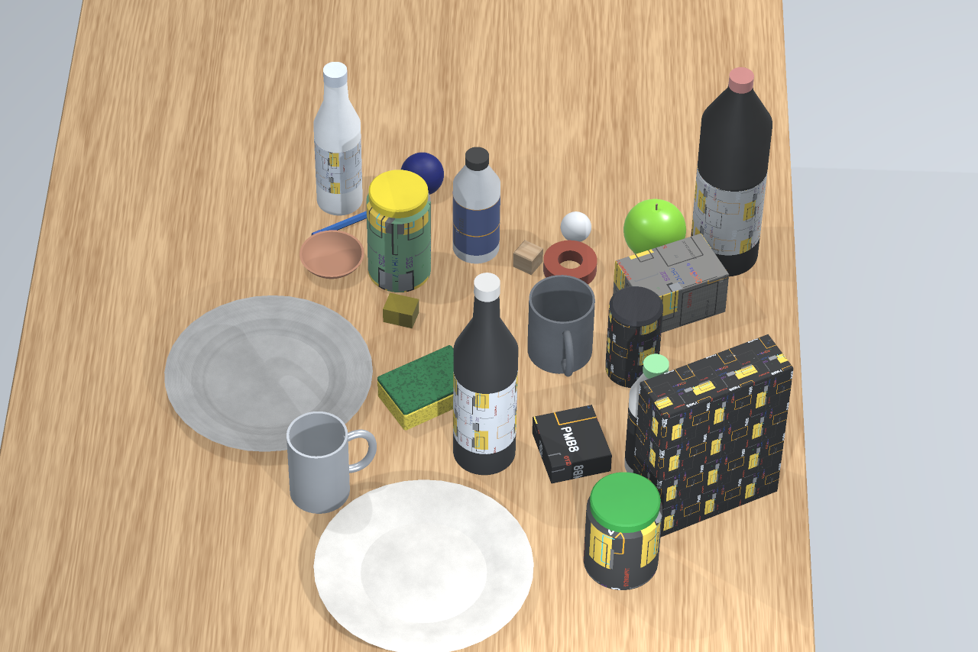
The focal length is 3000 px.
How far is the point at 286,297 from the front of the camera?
12.425 feet

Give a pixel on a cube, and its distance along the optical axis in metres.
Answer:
(528,257), 3.826 metres

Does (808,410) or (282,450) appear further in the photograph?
(808,410)

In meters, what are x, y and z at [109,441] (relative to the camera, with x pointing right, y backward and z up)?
(-0.461, -3.649, -0.141)

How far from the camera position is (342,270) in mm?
3839

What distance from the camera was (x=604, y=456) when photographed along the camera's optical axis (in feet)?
11.818

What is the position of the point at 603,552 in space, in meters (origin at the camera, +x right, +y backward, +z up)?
(0.132, -3.457, -0.261)

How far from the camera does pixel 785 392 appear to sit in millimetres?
3469

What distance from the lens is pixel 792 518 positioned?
3582 mm

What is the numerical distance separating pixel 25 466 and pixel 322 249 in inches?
19.66

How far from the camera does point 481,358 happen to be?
3.475 meters

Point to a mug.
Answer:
[561, 324]

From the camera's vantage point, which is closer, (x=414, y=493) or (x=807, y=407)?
(x=414, y=493)

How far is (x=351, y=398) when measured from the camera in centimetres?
368.0

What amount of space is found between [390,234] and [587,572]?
20.38 inches

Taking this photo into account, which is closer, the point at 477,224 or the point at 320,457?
the point at 320,457

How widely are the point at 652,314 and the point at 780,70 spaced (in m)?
0.613

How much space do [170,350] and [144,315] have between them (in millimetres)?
87

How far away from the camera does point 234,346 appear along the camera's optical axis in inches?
147.65
